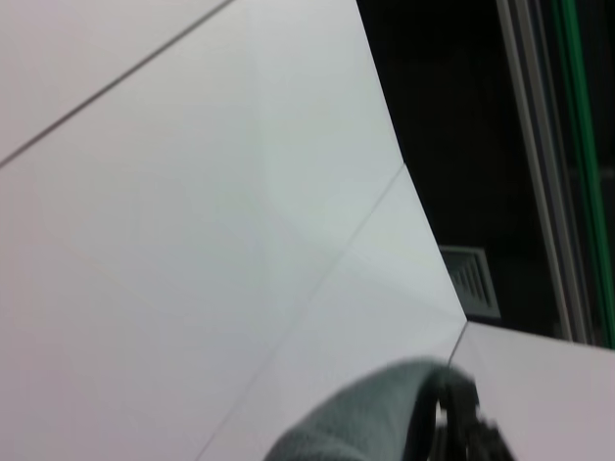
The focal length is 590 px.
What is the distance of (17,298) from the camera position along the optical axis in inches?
20.59

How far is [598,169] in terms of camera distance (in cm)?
217.4

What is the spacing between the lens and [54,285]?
21.54 inches

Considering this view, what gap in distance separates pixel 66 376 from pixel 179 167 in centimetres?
23.6

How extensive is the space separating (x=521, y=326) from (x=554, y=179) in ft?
3.086

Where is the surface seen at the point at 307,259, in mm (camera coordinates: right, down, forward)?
(1, 41, 826)

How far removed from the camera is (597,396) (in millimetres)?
1012

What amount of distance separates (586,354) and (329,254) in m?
0.544

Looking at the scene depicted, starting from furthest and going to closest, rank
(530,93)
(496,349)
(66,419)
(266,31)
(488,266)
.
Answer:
(488,266) → (530,93) → (496,349) → (266,31) → (66,419)

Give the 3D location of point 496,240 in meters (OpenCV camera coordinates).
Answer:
(0.819, 0.043, 2.601)

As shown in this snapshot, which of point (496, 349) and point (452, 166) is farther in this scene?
point (452, 166)

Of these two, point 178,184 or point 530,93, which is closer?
point 178,184

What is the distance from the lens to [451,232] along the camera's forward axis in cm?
274.0

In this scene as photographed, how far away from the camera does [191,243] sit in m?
0.665

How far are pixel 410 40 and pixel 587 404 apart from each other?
1.517m

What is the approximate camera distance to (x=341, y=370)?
2.942 feet

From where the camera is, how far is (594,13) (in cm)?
187.5
